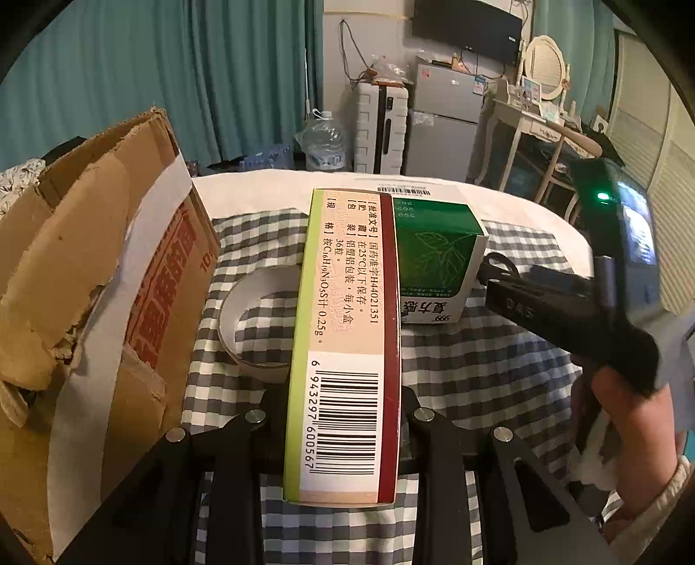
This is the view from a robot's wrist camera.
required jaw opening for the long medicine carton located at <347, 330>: 0.033 meters
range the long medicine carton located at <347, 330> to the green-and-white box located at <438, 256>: 0.088 meters
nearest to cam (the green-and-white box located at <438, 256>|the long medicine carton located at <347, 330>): the long medicine carton
